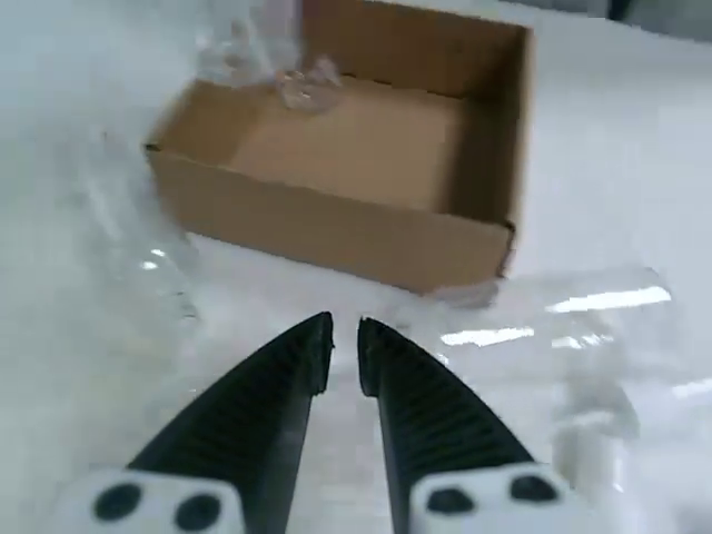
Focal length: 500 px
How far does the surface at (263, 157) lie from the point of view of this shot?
0.277 m
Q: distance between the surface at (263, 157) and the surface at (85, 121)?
0.108 m
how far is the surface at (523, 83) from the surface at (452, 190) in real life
0.061 m
